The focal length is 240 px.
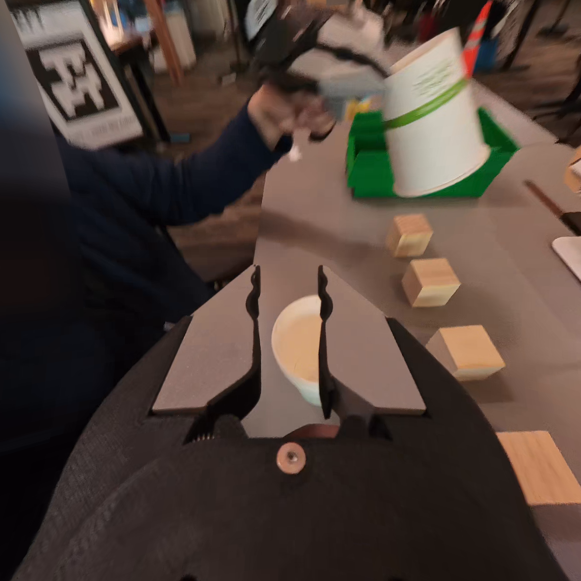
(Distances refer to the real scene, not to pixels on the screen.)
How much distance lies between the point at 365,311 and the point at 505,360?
0.340m

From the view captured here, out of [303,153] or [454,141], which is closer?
[454,141]

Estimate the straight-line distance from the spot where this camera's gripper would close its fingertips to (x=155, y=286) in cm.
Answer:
32.1

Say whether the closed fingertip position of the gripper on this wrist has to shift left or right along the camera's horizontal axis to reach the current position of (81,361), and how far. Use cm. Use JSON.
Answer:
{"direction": "left", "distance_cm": 24.5}

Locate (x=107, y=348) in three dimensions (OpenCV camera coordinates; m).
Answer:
(-0.234, 0.074, 0.311)

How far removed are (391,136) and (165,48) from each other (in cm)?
551.6

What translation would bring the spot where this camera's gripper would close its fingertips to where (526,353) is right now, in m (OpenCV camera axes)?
(0.309, 0.097, 0.166)

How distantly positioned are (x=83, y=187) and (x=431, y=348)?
528mm

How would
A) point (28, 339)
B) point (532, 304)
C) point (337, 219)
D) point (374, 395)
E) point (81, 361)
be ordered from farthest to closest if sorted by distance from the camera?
1. point (337, 219)
2. point (532, 304)
3. point (81, 361)
4. point (28, 339)
5. point (374, 395)

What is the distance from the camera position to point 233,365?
7.4cm

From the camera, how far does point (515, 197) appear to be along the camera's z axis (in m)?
0.508

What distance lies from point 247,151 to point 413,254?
330 millimetres

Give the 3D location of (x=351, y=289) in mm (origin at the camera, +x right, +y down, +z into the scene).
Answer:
(28, 0, 110)

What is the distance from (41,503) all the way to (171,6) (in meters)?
6.892

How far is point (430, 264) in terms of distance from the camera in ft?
1.171

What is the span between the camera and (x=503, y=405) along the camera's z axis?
28.5cm

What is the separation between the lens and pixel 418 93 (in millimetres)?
204

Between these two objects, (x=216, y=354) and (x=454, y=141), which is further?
(x=454, y=141)

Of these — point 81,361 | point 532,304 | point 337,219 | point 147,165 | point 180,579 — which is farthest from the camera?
point 337,219

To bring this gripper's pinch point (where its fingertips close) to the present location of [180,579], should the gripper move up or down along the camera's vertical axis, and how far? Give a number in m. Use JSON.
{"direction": "down", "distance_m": 0.057}

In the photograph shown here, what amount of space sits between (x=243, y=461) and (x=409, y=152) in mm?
280

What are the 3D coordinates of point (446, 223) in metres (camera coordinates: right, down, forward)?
(0.307, -0.132, 0.479)

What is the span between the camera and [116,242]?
1.184 ft

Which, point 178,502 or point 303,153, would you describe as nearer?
point 178,502

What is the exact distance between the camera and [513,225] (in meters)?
0.460

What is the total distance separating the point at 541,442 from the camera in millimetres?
221

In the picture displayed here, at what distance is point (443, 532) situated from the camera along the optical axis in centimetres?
4.1
